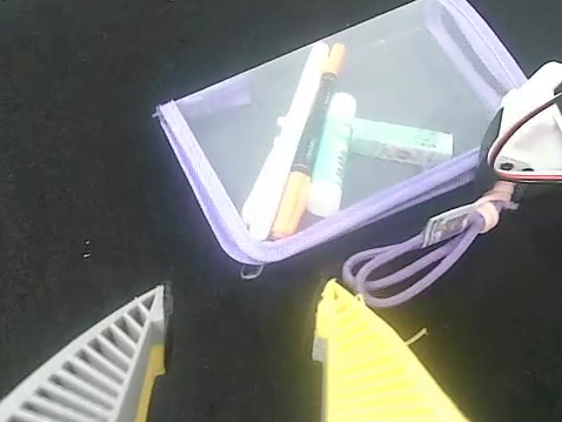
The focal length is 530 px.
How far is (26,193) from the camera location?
12.25 inches

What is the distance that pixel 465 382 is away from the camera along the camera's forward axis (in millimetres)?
277

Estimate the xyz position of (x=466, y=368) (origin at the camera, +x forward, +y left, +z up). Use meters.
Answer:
(0.281, -0.093, -0.080)

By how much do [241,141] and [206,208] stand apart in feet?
0.188

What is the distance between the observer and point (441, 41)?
38.0 centimetres

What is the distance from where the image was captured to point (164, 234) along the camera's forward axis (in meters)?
0.304

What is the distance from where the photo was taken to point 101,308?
0.919 feet

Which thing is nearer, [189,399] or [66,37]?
[189,399]

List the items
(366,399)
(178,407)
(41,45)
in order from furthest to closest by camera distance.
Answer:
(41,45)
(178,407)
(366,399)

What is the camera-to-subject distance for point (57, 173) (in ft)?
1.047

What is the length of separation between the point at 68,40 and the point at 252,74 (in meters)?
0.137

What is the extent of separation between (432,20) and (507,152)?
159 millimetres

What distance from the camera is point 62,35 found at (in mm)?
376

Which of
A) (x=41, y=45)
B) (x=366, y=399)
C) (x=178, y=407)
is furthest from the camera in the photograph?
(x=41, y=45)

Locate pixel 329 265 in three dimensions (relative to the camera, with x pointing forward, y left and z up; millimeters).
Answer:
(306, -27, -31)

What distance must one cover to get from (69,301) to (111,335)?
0.192 metres

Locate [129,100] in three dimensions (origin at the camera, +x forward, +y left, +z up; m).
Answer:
(0.349, 0.100, 0.074)

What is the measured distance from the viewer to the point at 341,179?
0.323 m

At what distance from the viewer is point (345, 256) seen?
309mm

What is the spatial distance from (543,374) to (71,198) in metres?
0.273

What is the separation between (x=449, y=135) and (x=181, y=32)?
0.196 metres

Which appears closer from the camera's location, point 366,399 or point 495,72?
point 366,399
